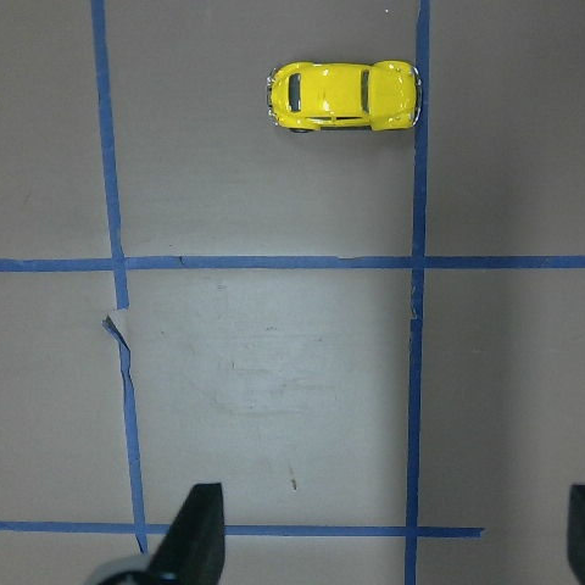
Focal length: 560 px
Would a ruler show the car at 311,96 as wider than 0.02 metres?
Yep.
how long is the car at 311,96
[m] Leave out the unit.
0.113
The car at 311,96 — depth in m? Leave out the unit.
0.404
